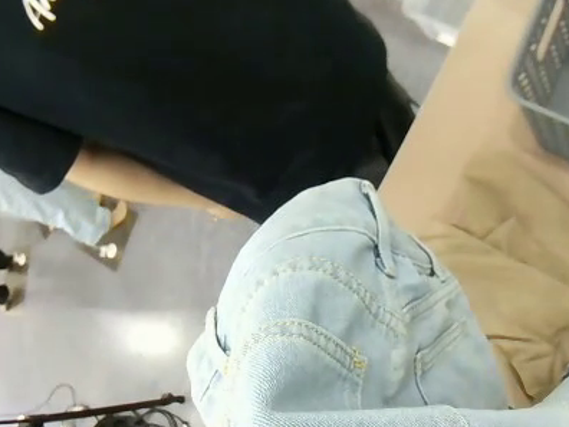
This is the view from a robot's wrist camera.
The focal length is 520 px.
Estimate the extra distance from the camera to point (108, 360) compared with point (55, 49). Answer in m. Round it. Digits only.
1.4
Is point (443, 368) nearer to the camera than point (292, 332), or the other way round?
point (292, 332)
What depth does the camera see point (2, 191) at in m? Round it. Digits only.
1.5
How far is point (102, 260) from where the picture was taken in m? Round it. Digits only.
1.9
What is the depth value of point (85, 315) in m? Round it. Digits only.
1.9
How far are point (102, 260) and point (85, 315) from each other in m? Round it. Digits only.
0.2
